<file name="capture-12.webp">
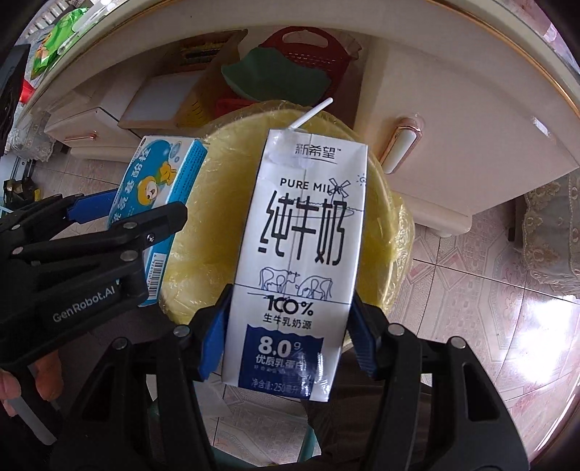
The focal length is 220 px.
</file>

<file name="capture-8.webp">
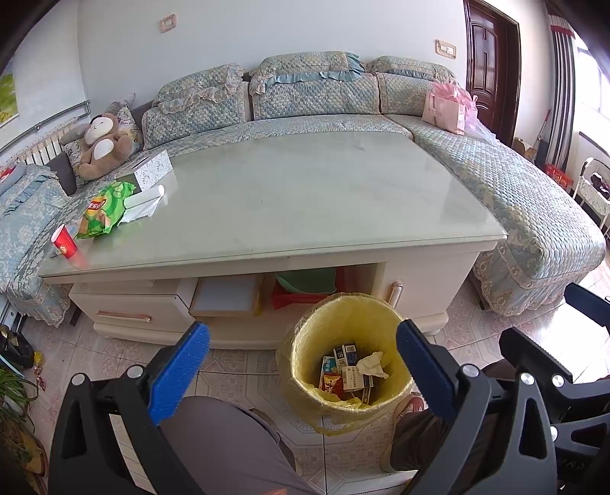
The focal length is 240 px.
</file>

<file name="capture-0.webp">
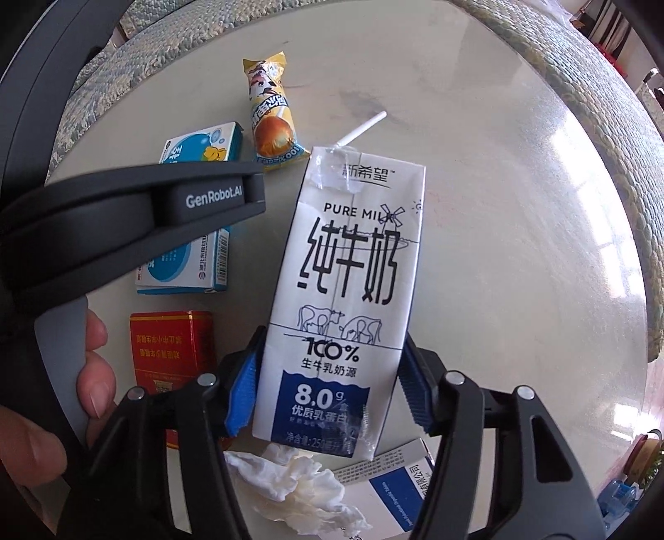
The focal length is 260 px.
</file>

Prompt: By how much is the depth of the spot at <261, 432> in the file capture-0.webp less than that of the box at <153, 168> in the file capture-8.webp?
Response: 21.9 inches.

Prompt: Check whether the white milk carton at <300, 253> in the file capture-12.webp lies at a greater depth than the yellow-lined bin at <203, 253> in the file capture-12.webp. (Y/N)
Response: N.

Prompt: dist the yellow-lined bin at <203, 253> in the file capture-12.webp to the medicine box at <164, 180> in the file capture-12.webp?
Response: 7.2 inches.

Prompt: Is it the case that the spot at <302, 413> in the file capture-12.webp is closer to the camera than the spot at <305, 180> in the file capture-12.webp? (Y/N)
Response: N.

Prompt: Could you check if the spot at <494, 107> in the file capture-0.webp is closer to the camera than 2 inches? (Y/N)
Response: N.

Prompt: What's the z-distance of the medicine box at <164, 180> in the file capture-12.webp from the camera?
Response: 4.7 inches.

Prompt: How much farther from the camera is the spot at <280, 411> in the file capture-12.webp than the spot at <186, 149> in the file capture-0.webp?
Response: 11.2 inches.

